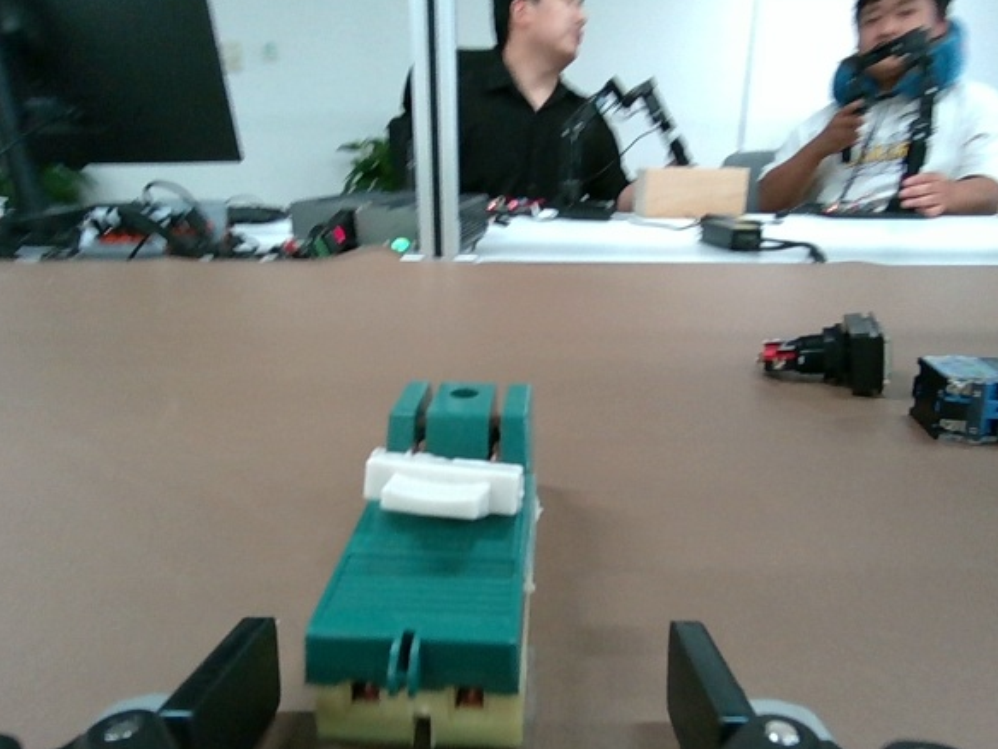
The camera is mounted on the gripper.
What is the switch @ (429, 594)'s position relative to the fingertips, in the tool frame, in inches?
0.3 left / 1.0 up / 0.8 back
